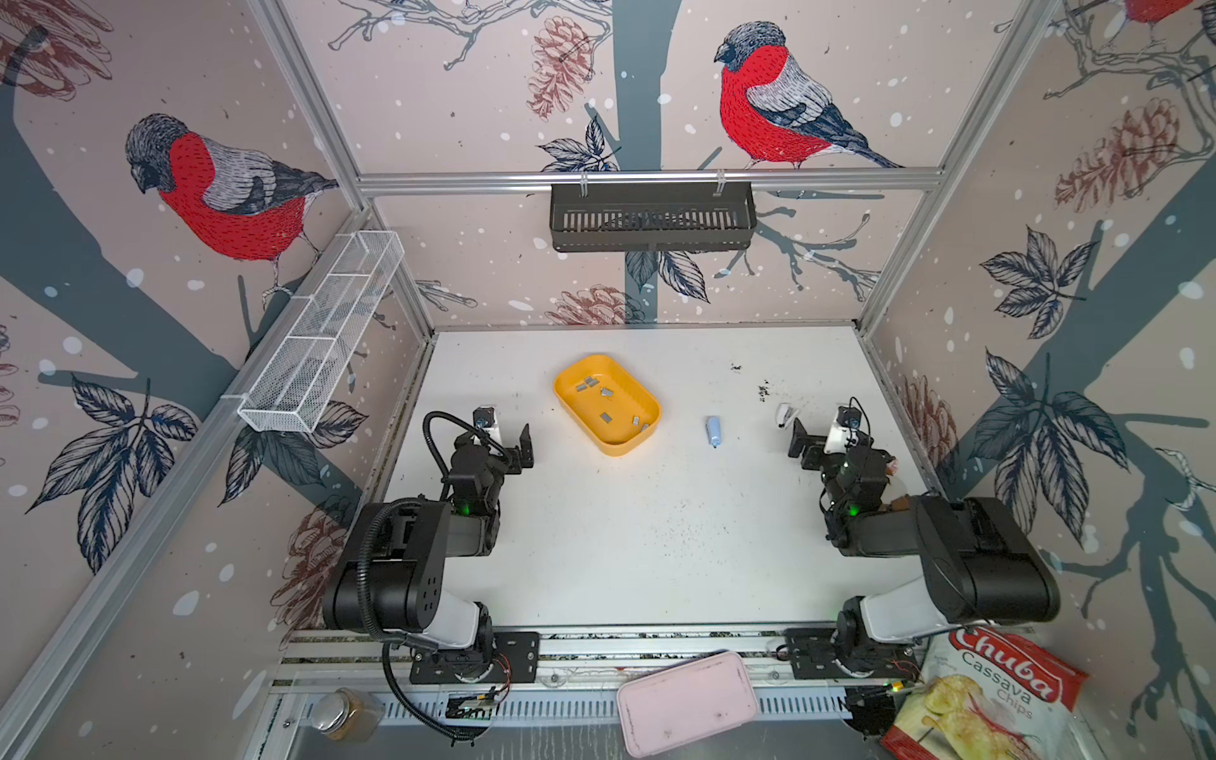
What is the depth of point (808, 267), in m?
1.148
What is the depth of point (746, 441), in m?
1.011
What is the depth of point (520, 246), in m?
1.100
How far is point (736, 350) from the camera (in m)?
1.199
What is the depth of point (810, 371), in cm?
113.7
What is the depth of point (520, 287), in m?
1.188
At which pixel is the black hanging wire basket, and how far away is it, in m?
(617, 218), 1.075 m
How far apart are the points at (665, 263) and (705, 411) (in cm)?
37.9
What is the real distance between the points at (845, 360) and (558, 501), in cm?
78.2
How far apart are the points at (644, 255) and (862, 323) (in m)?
0.628
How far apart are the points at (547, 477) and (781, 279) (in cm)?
75.4
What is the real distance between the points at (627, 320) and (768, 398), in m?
0.426
